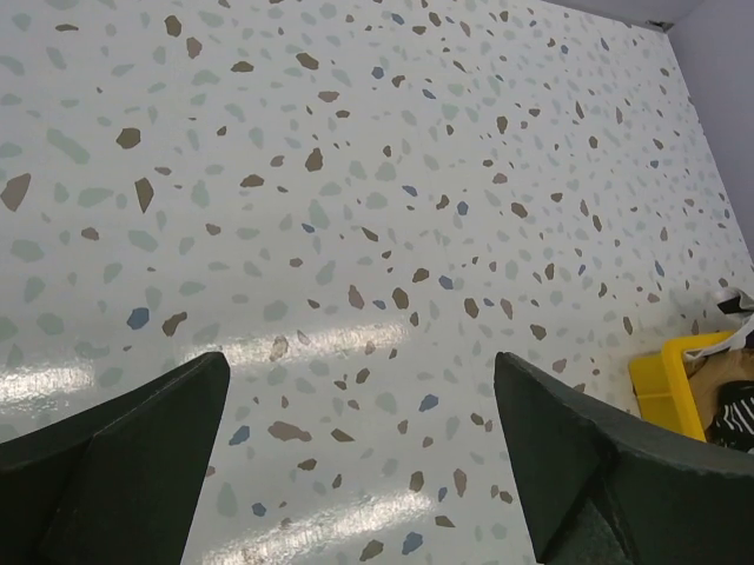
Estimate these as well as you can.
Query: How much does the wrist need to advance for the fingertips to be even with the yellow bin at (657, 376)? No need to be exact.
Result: 15 centimeters.
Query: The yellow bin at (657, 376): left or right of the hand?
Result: Right.
